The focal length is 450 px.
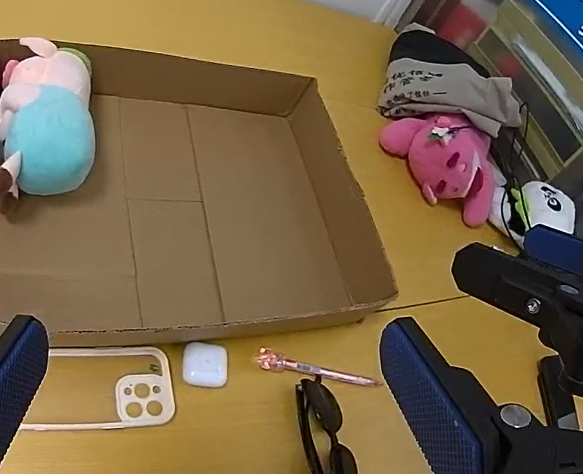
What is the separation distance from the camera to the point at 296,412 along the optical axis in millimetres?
431

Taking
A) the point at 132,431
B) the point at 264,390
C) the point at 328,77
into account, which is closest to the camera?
the point at 132,431

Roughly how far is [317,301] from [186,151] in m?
0.241

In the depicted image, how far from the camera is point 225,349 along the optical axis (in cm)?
43.1

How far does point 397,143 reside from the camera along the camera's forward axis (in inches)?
29.72

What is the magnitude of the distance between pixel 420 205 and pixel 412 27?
569 millimetres

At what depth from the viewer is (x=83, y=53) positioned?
17.14 inches

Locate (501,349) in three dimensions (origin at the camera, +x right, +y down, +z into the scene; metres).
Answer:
(0.333, 0.179, 0.635)

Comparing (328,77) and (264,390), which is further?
(328,77)

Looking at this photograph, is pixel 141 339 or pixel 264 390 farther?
pixel 264 390

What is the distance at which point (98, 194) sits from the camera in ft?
1.460

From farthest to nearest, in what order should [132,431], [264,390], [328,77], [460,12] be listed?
[460,12] > [328,77] > [264,390] > [132,431]

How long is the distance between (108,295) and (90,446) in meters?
0.145

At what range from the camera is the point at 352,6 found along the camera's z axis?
41.78 inches

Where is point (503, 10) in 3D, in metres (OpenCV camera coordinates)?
(0.552, -0.532, 0.923)

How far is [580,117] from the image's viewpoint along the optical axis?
0.796 meters

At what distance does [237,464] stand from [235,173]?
1.131 feet

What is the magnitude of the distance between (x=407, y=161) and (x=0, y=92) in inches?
25.57

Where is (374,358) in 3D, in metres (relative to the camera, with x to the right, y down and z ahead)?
(0.101, 0.144, 0.514)

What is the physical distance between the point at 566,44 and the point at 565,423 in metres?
0.752

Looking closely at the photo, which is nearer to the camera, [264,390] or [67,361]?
[67,361]

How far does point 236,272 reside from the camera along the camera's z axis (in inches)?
18.90

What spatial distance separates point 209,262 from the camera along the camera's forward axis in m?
0.472
